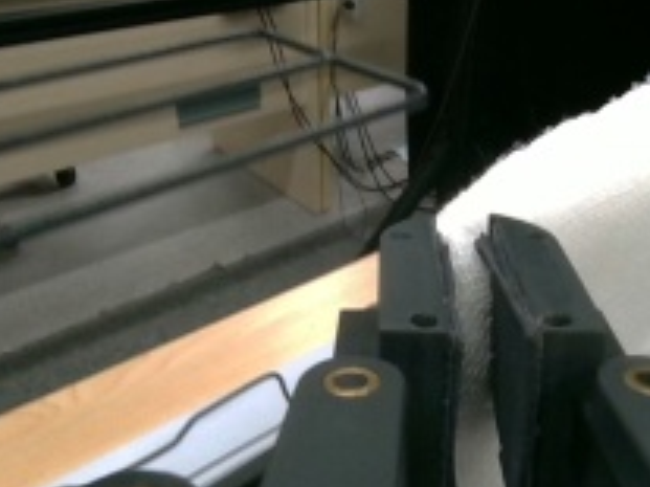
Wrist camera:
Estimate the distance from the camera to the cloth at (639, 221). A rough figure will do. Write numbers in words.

Five inches.

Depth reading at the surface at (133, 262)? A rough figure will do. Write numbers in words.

Sixty-eight inches.

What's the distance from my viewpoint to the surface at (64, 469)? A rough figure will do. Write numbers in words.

Eighteen inches.

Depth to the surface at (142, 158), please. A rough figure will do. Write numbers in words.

Eighty-six inches.

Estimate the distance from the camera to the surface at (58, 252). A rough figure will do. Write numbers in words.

Sixty-nine inches.

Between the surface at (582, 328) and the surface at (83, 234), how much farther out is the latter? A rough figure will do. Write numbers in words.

Sixty-nine inches.

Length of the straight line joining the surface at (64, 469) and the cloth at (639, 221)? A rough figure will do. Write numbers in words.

Seventeen inches.

